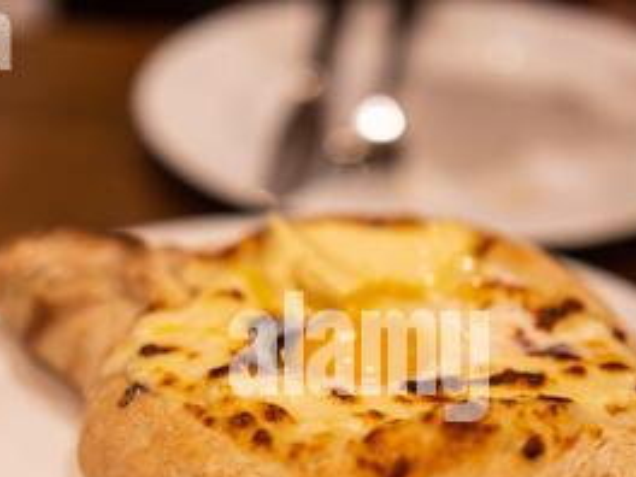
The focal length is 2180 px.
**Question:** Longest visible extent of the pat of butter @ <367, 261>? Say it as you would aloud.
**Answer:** six centimetres

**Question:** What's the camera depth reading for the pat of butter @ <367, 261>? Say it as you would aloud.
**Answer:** sixty-three centimetres

